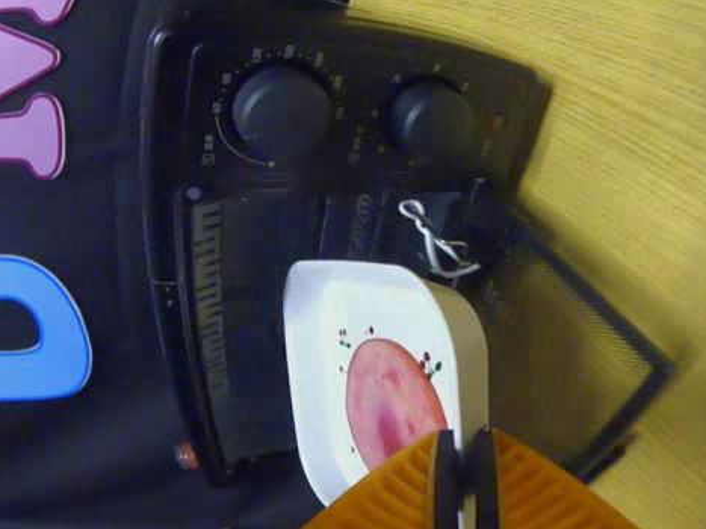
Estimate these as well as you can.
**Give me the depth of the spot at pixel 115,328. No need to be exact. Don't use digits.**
Sixty-nine centimetres.

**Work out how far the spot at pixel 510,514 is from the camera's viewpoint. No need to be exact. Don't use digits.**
Nine centimetres.

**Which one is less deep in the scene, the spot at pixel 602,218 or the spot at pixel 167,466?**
The spot at pixel 602,218.

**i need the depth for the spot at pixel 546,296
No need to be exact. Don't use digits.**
Twenty-four centimetres.

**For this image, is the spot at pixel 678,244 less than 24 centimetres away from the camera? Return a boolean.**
True

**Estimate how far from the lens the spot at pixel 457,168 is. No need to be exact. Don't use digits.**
Twenty-three centimetres.

